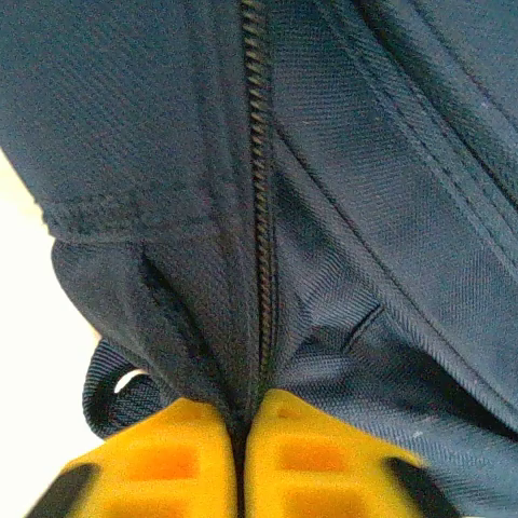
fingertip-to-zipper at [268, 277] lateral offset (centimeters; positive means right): 0.5
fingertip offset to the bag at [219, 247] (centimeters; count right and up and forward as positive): [-0.4, 4.1, 0.0]
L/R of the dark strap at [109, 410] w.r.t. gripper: left
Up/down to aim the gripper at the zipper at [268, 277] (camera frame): up
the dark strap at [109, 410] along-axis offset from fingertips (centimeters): 1.7
